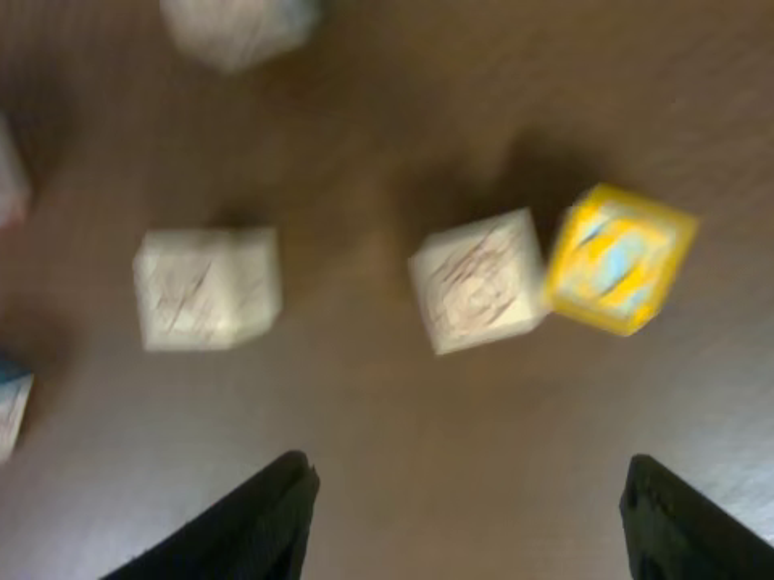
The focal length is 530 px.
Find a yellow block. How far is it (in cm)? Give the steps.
Position in the image: (624, 239)
Opposite edges: (560, 239), (672, 282)
Apparent size = √((672 - 560)² + (282 - 239)²) = 120 px
Actual size ≈ 3.3 cm
Distance from the camera = focal length × actual size / apparent size = 530 × 3.3 / 120 = 14.6 cm
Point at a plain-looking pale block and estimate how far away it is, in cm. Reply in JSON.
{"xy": [208, 295], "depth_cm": 16.0}
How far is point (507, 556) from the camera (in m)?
0.193
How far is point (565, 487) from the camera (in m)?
0.188
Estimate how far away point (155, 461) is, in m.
0.204
